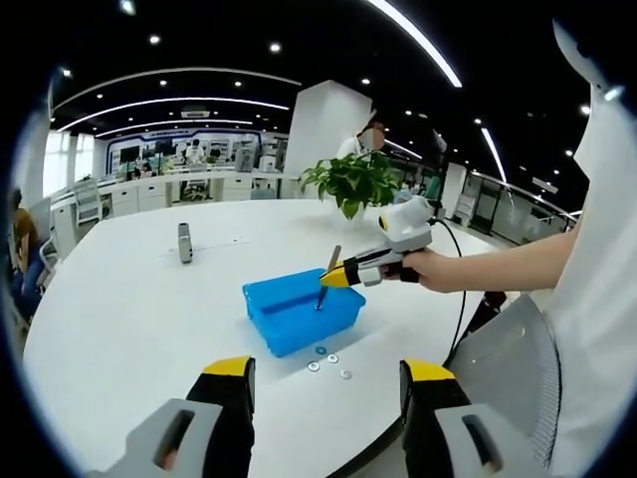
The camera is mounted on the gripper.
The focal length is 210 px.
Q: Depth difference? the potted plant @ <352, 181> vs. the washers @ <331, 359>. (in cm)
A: 40.3
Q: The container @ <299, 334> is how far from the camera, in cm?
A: 25.4
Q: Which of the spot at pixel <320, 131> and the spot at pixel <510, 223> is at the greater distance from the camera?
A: spot at pixel <510, 223>
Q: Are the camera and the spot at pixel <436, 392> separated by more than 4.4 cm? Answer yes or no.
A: yes
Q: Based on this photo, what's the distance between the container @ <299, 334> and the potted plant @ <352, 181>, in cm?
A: 56.2
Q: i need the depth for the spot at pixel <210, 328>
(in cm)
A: 27.3
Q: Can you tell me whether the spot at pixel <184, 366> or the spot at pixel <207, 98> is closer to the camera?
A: spot at pixel <184, 366>
